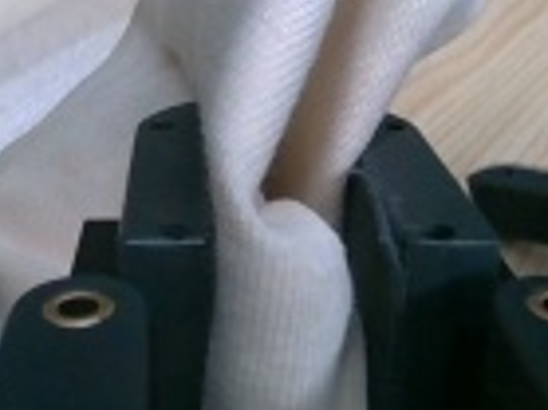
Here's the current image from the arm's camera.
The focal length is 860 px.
1. Need depth of the point at (274, 337) from the camera.
83 mm
2. how far apart the cloth near (297, 53) and the point at (281, 17)
4 mm
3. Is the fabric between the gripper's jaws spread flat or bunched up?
Bunched up
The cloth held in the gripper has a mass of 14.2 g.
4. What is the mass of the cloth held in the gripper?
14.2 g
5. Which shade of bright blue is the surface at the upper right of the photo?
It is not blue; it is light tan.
6. Range to the cloth near (297, 53)?
88 mm
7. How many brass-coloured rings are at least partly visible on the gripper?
Two
